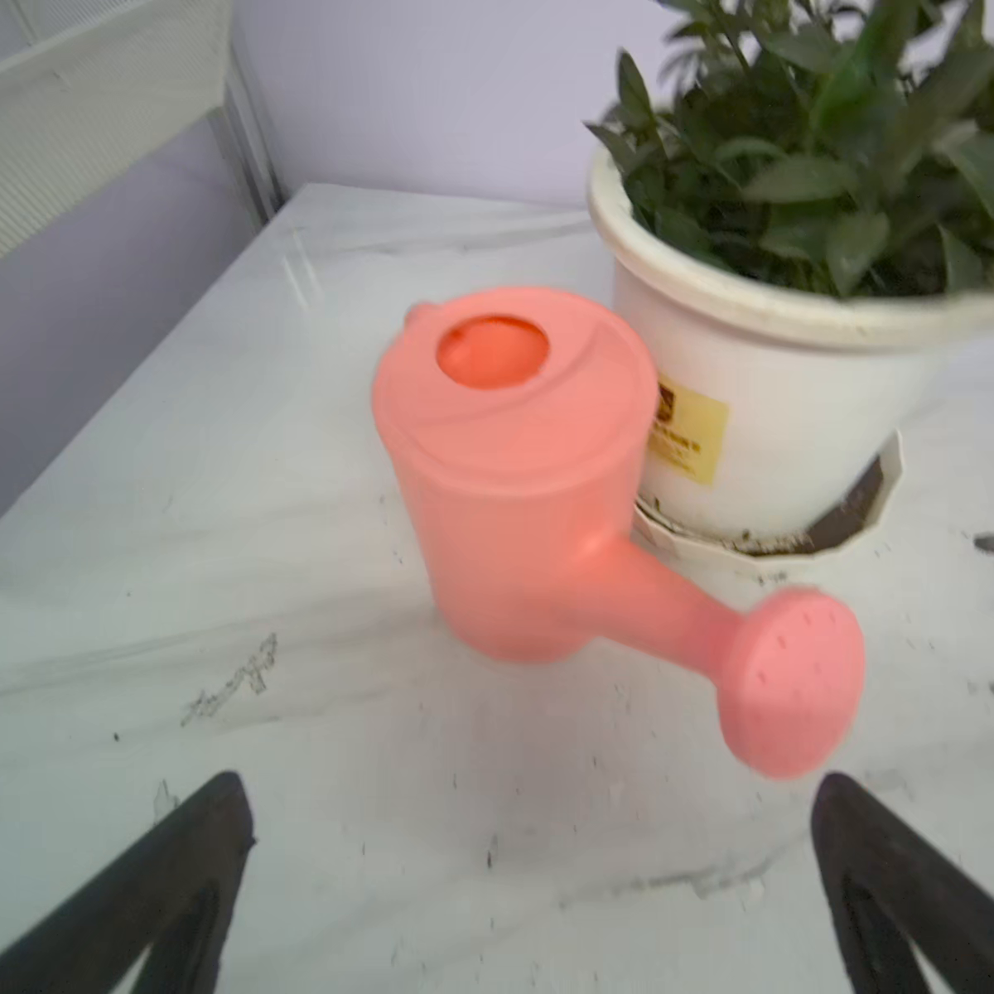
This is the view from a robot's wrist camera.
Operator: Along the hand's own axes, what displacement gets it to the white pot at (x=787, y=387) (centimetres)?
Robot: In the gripper's own frame, the offset from the fingertips to the white pot at (x=787, y=387) is 9 centimetres to the right, 3 centimetres up and 13 centimetres forward.
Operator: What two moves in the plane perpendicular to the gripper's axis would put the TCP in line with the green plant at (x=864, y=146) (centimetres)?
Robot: It's 8 centimetres to the right and 10 centimetres up.
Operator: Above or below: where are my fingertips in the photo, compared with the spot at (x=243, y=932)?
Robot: The fingertips appear above the spot at (x=243, y=932) in the photo.
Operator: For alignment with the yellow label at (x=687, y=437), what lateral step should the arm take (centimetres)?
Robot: Estimate: 6 centimetres to the right.
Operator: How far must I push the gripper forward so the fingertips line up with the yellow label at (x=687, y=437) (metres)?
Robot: 0.16 metres in the pointing direction.
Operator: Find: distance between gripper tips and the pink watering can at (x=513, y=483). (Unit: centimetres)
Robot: Around 8 centimetres, I'd say.
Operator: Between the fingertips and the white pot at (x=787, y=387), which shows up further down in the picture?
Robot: In the picture, the fingertips appear further down.
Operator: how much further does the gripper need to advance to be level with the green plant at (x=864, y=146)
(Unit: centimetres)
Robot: 10 centimetres or so.
